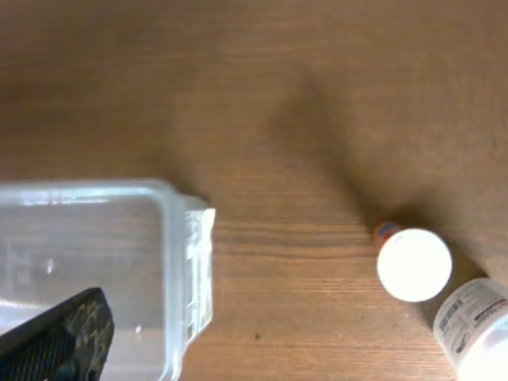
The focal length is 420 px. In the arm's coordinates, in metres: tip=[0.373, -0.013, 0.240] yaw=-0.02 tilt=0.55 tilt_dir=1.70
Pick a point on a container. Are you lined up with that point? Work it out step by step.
Container: at (12, 244)
Spot straight below the gripper: (338, 235)
Gap right in the picture ~ -0.295 m
Gap up in the picture ~ -0.013 m
Picture right, in the arm's axes = (cos(yaw), sin(yaw)) = (cos(-0.02), sin(-0.02)) = (1.000, -0.020)
Picture up, in the arm's axes = (-sin(yaw), cos(yaw)) = (0.020, 1.000)
Move = gap right * picture right + gap up * picture up = -0.295 * (1.000, -0.020) + (-0.013) * (0.020, 1.000) = (-0.295, -0.007) m
New position = tip + move = (0.373, -0.013) + (-0.295, -0.007) = (0.078, -0.020) m
Distance to move = sqrt((-0.295)**2 + (-0.007)**2) = 0.295 m
Lined up (within 0.02 m)? 0.295 >= 0.02, so no
